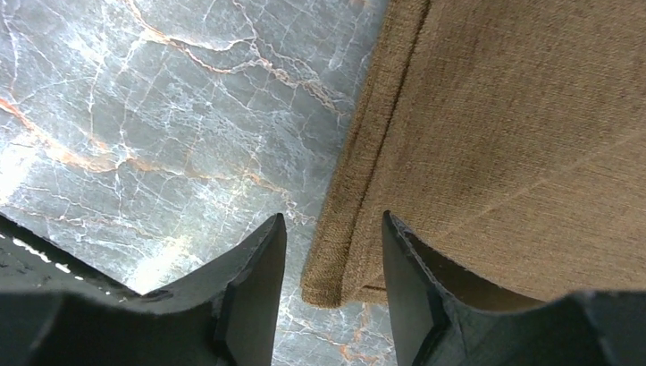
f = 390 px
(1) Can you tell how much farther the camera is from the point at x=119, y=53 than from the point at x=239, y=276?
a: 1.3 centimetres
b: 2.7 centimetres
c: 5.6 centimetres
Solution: c
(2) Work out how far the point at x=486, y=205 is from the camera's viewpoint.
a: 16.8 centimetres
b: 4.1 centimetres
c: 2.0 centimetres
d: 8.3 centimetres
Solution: a
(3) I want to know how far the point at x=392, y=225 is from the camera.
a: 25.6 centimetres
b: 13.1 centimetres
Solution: b
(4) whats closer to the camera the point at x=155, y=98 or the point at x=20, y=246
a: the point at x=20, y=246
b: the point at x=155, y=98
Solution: b
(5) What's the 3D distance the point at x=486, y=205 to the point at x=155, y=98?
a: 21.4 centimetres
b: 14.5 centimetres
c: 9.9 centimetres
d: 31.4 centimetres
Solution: b
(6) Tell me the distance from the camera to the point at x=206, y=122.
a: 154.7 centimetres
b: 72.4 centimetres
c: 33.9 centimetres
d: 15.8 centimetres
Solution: d
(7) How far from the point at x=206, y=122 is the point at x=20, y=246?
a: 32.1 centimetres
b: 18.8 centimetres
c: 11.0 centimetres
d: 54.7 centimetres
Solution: c
